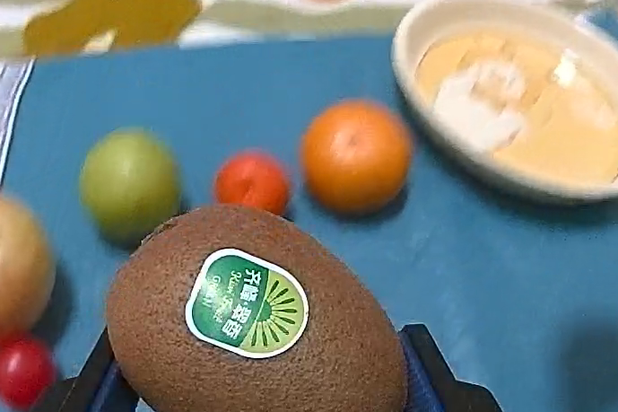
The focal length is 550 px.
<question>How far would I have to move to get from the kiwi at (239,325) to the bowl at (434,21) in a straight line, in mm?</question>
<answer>About 344 millimeters</answer>
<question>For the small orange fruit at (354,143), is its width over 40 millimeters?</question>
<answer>Yep</answer>
